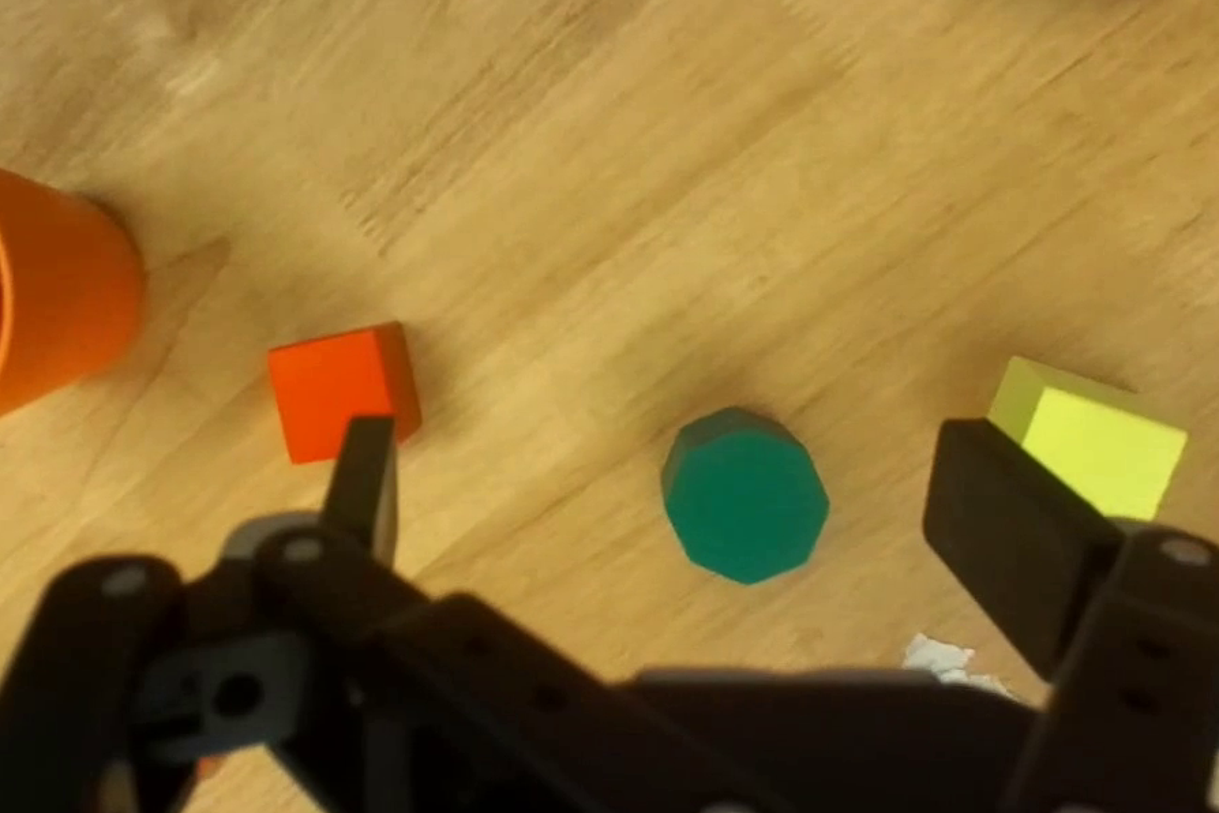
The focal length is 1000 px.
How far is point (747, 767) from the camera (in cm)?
8.2
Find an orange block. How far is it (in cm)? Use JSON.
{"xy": [341, 374], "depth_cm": 26.7}
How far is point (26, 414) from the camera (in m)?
0.317
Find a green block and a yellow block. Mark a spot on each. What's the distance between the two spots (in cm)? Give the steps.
Green block: pixel (747, 504), depth ≈ 24.3 cm
Yellow block: pixel (1075, 422), depth ≈ 24.0 cm
Gap in the image plane ≈ 8.0 cm
Depth gap = 24.3 - 24.0 = 0.3 cm
Distance = sqrt(gap in the image plane^2 + depth gap^2) = sqrt(8.0^2 + 0.3^2) = 8.0 cm
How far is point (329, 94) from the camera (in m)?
0.292
